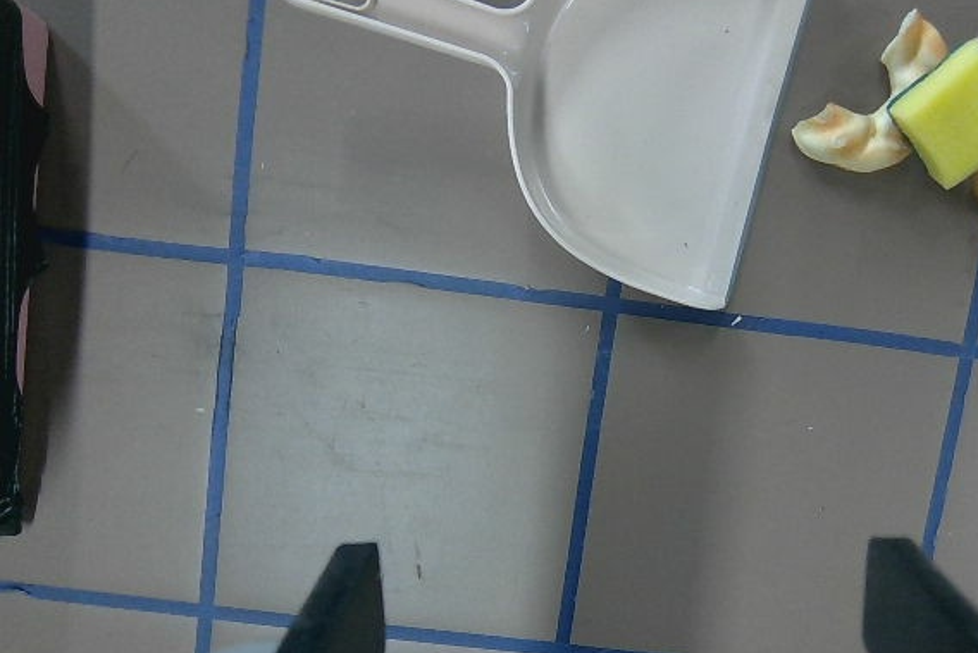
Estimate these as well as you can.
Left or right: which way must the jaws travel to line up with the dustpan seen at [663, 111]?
right
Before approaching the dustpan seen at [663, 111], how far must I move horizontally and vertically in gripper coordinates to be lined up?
right by 1.6 in, then up by 4.5 in
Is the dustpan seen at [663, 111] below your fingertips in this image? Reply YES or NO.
NO
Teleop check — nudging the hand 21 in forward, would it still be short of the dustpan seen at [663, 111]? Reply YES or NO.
NO
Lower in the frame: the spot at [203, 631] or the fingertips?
the spot at [203, 631]
